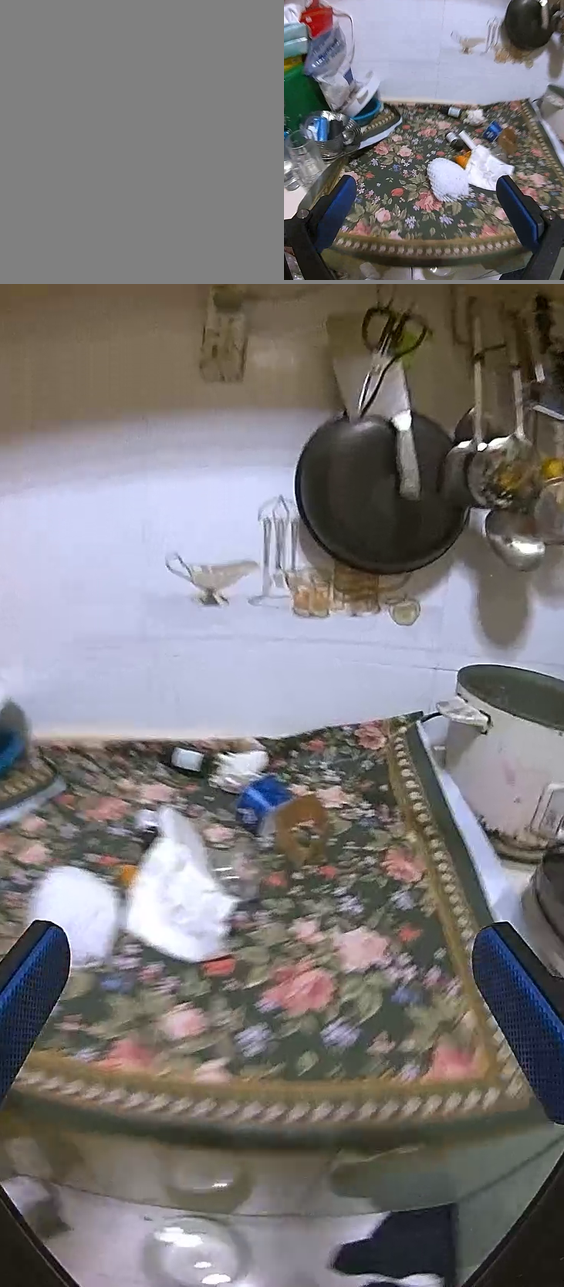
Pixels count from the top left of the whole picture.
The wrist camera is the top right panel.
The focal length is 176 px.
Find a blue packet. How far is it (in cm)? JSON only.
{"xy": [492, 130], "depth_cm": 53.5}
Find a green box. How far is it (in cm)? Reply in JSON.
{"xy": [290, 92], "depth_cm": 34.9}
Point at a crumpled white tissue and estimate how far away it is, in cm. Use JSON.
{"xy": [489, 165], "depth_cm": 40.6}
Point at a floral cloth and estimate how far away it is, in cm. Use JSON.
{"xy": [414, 213], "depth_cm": 33.7}
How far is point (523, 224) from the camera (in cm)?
7.4
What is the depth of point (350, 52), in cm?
57.9
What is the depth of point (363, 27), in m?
0.534
